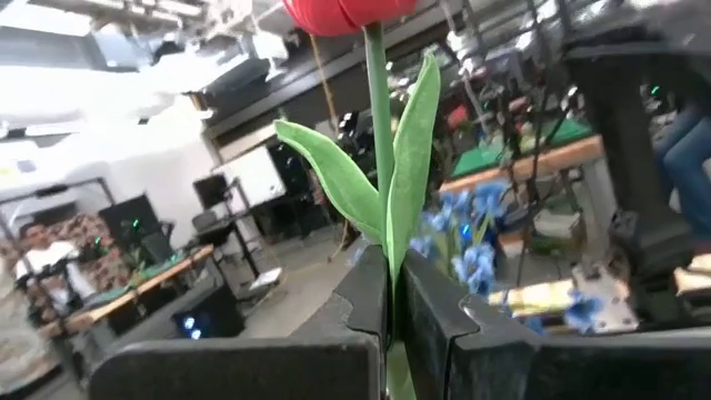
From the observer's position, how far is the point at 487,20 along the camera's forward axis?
11.886 feet

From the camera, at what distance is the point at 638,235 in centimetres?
43.3

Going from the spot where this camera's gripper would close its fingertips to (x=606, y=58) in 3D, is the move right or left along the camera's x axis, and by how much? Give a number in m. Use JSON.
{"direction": "right", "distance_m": 0.242}

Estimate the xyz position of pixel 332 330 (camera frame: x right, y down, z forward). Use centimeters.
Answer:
(-0.4, 2.1, 6.0)

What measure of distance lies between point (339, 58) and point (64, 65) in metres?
2.951

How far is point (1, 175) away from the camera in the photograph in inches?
129.00

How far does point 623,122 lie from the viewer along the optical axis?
402 millimetres

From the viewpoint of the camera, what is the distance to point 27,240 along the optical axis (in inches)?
124.66

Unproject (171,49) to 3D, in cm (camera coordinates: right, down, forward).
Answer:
(-181.1, -148.7, 344.4)

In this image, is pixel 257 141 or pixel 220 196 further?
pixel 257 141

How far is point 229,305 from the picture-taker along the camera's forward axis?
136.35 inches

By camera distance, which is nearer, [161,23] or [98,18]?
[98,18]

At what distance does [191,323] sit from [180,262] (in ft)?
1.894

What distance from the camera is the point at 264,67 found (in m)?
4.795

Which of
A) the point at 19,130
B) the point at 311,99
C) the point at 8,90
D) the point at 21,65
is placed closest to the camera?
the point at 21,65

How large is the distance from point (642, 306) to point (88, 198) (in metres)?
4.587

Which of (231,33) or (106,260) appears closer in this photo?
(106,260)

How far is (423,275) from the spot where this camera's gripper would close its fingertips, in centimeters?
2.5

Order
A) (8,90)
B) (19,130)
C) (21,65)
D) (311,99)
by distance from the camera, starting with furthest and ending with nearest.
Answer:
(311,99) → (19,130) → (8,90) → (21,65)

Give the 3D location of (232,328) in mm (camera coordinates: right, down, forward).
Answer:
(-1203, 1189, 3410)

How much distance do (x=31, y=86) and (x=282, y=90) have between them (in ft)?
8.824

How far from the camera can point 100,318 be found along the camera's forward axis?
273.4 cm

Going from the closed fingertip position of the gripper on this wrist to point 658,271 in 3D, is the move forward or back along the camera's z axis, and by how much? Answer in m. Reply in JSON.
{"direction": "forward", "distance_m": 0.337}

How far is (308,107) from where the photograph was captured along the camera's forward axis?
5.014 m

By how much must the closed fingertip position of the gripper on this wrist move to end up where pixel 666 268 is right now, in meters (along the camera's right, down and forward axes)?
(0.370, 0.061, 0.331)

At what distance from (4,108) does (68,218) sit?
43.79 inches

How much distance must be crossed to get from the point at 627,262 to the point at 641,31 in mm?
283
